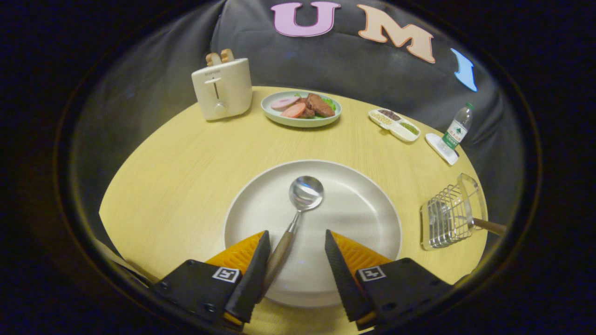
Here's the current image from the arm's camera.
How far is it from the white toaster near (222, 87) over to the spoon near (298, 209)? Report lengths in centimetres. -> 33.8
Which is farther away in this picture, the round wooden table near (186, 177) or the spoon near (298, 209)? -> round wooden table
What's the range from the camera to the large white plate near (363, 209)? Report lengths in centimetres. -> 19.6
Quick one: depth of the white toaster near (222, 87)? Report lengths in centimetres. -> 26.3
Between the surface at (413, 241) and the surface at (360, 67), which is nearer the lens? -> surface at (413, 241)
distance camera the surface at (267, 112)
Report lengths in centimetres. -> 31.9
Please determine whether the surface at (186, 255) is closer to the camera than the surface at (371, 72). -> Yes.
